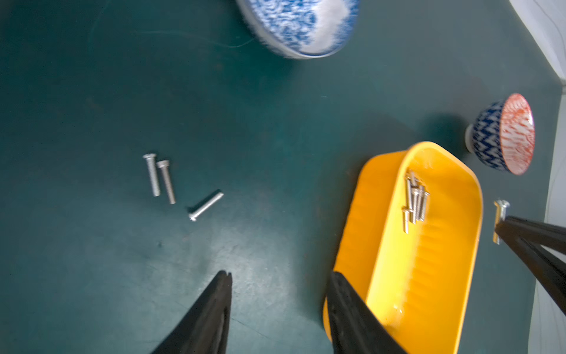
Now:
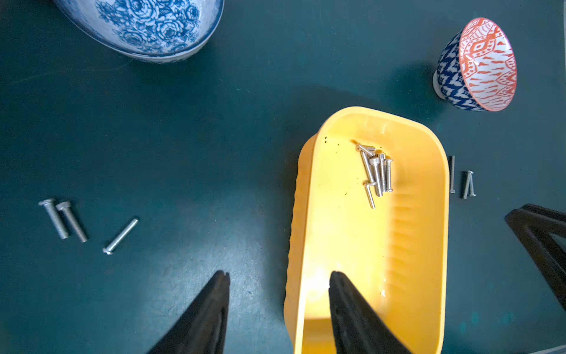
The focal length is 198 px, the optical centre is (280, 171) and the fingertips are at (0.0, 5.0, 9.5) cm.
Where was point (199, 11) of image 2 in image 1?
[317, 19]
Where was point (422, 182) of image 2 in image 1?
[453, 219]
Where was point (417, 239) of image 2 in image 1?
[440, 267]
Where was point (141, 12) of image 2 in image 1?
[268, 3]
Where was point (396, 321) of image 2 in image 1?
[408, 335]
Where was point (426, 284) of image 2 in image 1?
[445, 308]
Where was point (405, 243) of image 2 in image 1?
[428, 269]
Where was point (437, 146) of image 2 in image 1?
[479, 192]
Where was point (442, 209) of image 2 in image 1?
[471, 245]
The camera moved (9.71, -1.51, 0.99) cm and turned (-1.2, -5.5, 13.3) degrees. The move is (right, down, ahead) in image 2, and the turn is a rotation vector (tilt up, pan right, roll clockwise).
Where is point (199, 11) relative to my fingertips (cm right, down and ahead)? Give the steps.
In image 1: (317, 19)
Lens distortion: small
Corrected for the turn = (317, 19) rotated by (1.2, 5.5, -13.3) degrees = (300, 3)
Parallax in x = 300 - 199 = 101 px
Pixels from centre = 300 - 280 = 20 px
Depth = (focal length × move right - pixels from centre × move ahead) / parallax = (198 × 9.71 - 20 × 0.99) / 101 = (1922.58 - 19.8) / 101 = 1902.78 / 101 = 18.8 cm
Right of the camera ≈ -7.7 cm
Down from the camera ≈ -14.2 cm
Offset = (right, down, depth) - fingertips = (-7.7, -14.2, 18.8) - (0.0, 5.0, 9.5) = (-7.7, -19.2, 9.3) cm
Is that point where the fingertips would close? no
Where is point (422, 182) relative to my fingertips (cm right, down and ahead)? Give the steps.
In image 1: (453, 219)
Lens distortion: small
Corrected for the turn = (453, 219) rotated by (1.2, 5.5, -13.3) degrees = (496, 172)
Parallax in x = 496 - 422 = 74 px
Pixels from centre = 496 - 280 = 216 px
Depth = (focal length × move right - pixels from centre × move ahead) / parallax = (198 × 9.71 - 216 × 0.99) / 74 = (1922.58 - 213.84) / 74 = 1708.74 / 74 = 23.1 cm
Right of the camera = (x - centre x) × depth / focal length = (422 - 280) × 23.1 / 198 = 16.6 cm
Down from the camera = (y - centre y) × depth / focal length = (182 - 171) × 23.1 / 198 = 1.3 cm
Offset = (right, down, depth) - fingertips = (16.6, 1.3, 23.1) - (0.0, 5.0, 9.5) = (16.6, -3.7, 13.6) cm
Is that point where the fingertips would close? no
